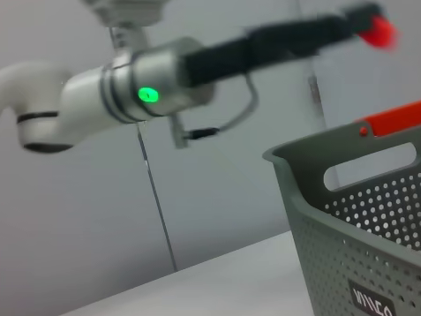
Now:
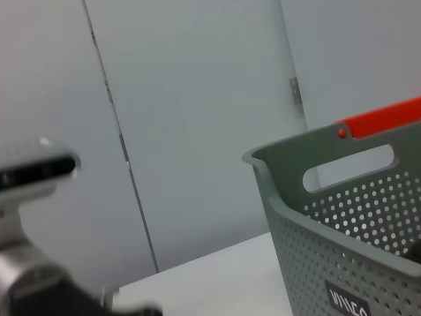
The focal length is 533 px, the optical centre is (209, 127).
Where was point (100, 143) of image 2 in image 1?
[119, 142]
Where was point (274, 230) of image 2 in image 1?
[295, 229]
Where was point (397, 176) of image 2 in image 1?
[419, 175]
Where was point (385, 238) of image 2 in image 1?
[407, 238]
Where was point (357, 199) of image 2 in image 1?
[379, 197]
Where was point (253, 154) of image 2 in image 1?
[274, 152]
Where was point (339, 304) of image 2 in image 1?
[362, 304]
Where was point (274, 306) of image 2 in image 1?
[294, 305]
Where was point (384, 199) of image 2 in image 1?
[406, 198]
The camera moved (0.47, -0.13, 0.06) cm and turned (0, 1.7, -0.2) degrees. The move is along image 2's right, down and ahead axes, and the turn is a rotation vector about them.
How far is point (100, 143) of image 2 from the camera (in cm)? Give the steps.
Same point in image 1: (119, 142)
Lens distortion: small
Corrected for the turn = (119, 142) rotated by (0, -1.7, 0.2) degrees = (103, 142)
Shift in x = 103 - 100 = 3 px, too small to triangulate
Estimated depth ≈ 84.2 cm
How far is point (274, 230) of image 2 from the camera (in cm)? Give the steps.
Same point in image 1: (295, 229)
Lens distortion: small
Corrected for the turn = (295, 229) rotated by (0, -1.7, 0.2) degrees = (278, 229)
Shift in x = 278 - 274 = 4 px, too small to triangulate
Estimated depth ≈ 49.2 cm
